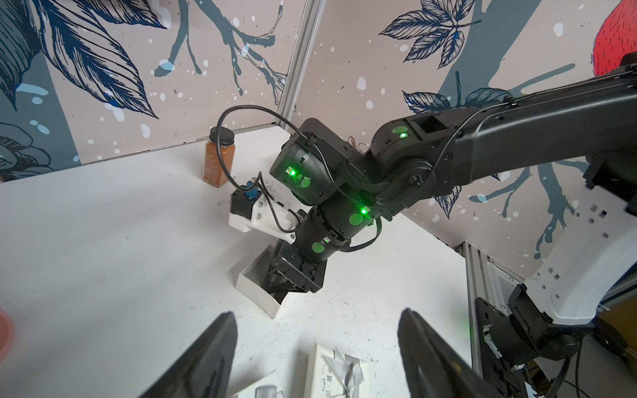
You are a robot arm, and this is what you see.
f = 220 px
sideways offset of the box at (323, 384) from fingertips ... 0.3 in right.
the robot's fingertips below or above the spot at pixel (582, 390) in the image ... Above.
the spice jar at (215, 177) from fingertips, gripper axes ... 7.9 in left, 3.3 in down, 13.7 in forward.
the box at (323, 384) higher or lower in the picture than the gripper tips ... Lower.
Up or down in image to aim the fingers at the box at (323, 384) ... Down.
